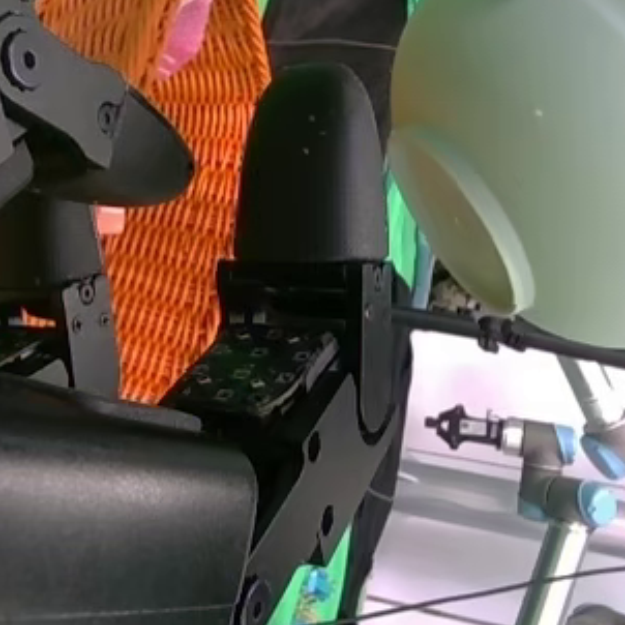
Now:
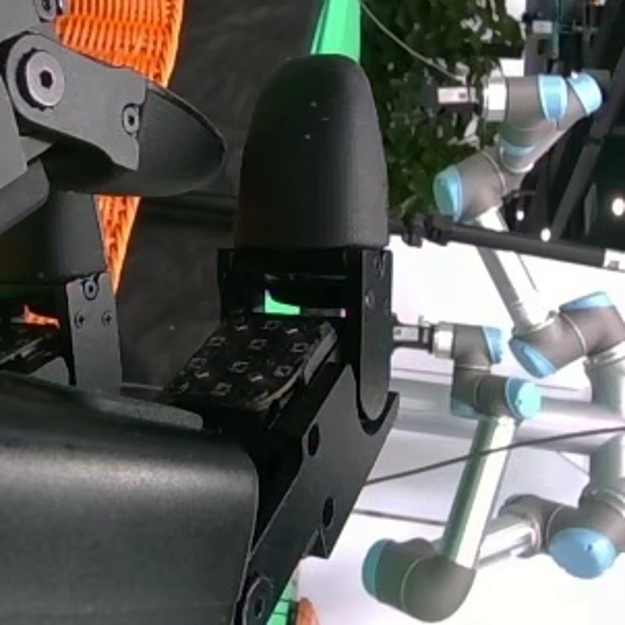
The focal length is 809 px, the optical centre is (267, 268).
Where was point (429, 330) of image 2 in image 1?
[497, 425]
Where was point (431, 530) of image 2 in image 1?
out of view
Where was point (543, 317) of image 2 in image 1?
[618, 416]
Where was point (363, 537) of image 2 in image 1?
out of view
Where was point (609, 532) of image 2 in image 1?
out of view
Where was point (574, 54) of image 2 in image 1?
out of view
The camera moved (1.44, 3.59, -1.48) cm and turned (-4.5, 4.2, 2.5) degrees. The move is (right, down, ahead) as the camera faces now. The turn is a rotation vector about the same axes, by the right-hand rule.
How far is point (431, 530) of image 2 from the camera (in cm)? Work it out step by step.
In image 1: out of view, so can't triangulate
Depth ≈ 182.5 cm
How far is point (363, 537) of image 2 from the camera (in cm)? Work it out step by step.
In image 1: out of view, so can't triangulate
Depth ≈ 183.9 cm
